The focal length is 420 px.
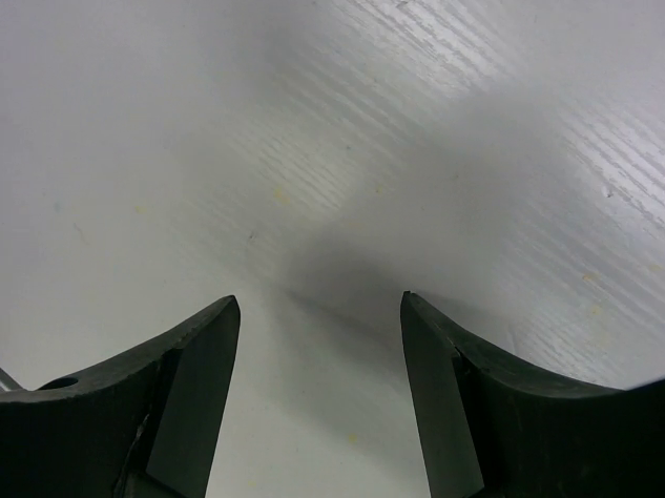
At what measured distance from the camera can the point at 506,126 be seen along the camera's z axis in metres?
0.125

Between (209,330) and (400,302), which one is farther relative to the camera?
(400,302)

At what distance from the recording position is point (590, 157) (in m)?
0.120

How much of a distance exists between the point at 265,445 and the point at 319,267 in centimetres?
9.9

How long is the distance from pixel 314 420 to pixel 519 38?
163mm

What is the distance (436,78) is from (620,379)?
11.5 centimetres

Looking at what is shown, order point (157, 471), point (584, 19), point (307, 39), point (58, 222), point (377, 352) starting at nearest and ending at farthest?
point (157, 471) → point (584, 19) → point (307, 39) → point (377, 352) → point (58, 222)

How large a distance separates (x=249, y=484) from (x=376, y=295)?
5.14 inches

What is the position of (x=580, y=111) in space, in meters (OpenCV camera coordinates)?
(0.071, -0.039, 0.117)

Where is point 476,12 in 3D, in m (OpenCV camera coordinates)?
(0.042, -0.068, 0.119)

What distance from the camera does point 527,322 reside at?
5.49 inches

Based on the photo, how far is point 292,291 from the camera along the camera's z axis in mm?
167

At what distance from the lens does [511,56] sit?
0.391 ft

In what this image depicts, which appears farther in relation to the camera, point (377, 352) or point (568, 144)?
point (377, 352)

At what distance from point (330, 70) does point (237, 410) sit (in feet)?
0.508

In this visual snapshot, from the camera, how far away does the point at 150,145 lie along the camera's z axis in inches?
6.66

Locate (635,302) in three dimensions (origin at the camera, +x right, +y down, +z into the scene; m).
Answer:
(0.094, 0.016, 0.127)

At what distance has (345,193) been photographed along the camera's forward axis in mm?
148

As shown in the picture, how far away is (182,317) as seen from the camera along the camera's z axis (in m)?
0.191

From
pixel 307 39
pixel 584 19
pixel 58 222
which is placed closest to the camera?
pixel 584 19

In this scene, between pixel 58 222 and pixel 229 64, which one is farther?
pixel 58 222

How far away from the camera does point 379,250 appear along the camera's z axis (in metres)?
0.150

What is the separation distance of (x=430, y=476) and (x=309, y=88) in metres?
0.124
